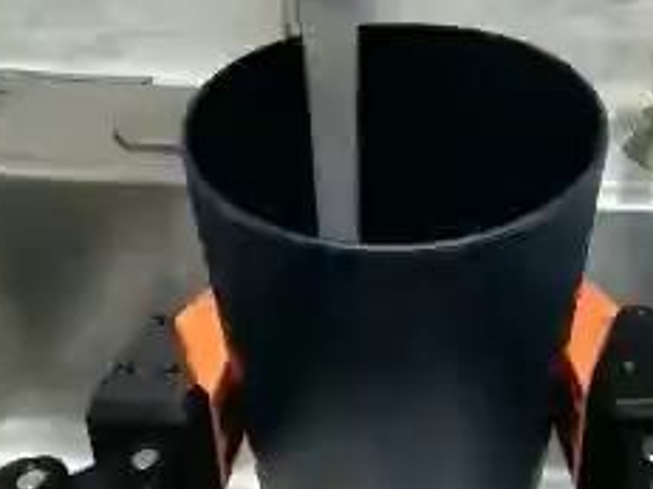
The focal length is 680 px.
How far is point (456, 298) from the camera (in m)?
0.090
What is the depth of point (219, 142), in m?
0.119
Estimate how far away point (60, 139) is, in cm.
40.0
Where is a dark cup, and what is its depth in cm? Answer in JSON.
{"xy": [397, 354], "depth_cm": 9.4}
